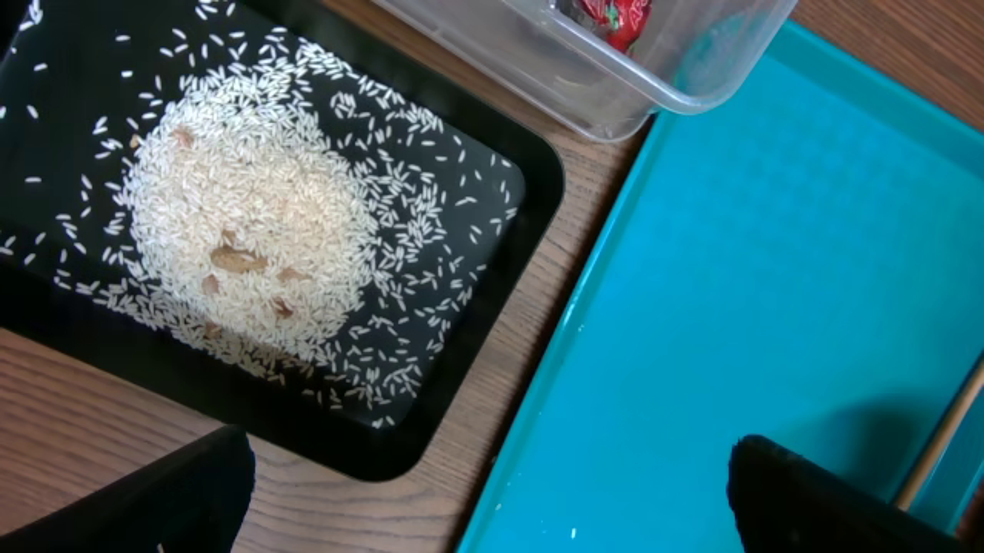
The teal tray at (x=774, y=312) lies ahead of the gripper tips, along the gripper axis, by 19.0 cm.
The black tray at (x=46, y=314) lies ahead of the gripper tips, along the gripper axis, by 13.2 cm.
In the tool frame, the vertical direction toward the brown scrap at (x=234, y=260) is down.
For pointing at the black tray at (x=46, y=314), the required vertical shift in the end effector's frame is down.
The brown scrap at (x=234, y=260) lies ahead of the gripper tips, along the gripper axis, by 15.9 cm.
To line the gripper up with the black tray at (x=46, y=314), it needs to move 21.2 cm to the left.
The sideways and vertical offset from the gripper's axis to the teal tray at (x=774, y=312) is 17.0 cm to the right and 7.9 cm down.
